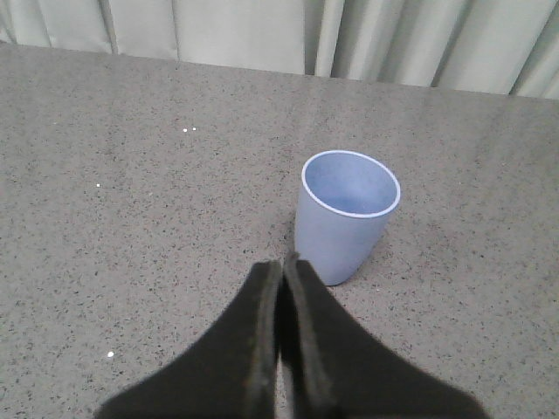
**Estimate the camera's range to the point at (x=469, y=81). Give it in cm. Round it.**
73 centimetres or so.

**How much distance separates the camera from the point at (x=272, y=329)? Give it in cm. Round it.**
Around 9 centimetres.

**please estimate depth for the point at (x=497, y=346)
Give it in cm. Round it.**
Around 36 centimetres.

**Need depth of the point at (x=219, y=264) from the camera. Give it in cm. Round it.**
39 centimetres.

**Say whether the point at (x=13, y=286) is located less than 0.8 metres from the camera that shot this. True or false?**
true

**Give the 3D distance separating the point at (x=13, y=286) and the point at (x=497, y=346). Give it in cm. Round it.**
I'd say 40 centimetres.

